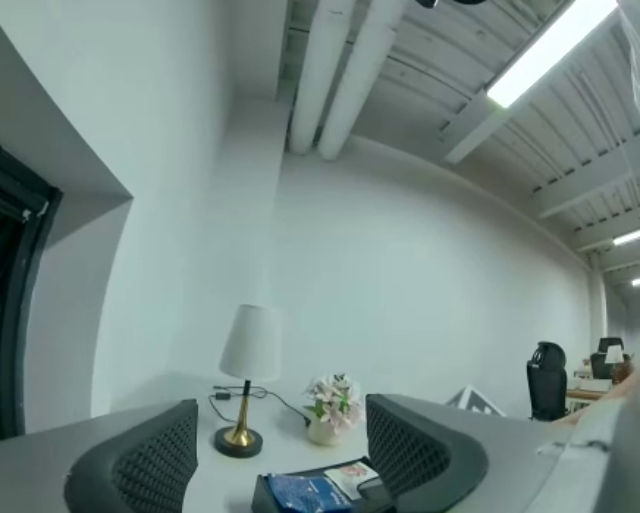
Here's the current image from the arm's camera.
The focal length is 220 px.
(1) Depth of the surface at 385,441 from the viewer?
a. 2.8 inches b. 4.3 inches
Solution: a
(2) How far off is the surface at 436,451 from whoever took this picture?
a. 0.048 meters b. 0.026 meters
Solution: a
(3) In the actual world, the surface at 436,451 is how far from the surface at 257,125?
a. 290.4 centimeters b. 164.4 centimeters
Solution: b
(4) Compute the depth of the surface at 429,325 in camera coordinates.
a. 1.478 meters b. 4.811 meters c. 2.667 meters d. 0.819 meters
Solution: a
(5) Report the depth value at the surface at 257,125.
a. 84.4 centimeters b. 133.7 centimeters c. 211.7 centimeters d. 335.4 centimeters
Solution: b
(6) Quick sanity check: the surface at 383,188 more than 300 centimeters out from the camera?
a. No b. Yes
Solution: a
